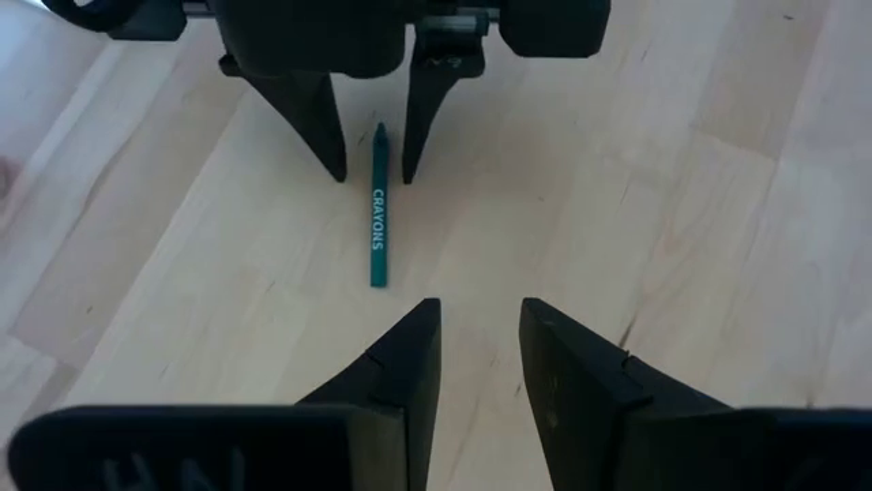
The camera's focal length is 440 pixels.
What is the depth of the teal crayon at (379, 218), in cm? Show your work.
Actual span ≈ 9.1 cm
Edges: (379, 287), (380, 123)
Apparent span = √((380 − 379)² + (287 − 123)²) = 164 px
Depth = focal length × actual span / apparent span = 440 × 9.1 / 164 = 24.4 cm
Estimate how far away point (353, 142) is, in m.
0.244
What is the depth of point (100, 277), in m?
0.233
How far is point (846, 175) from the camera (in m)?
0.229
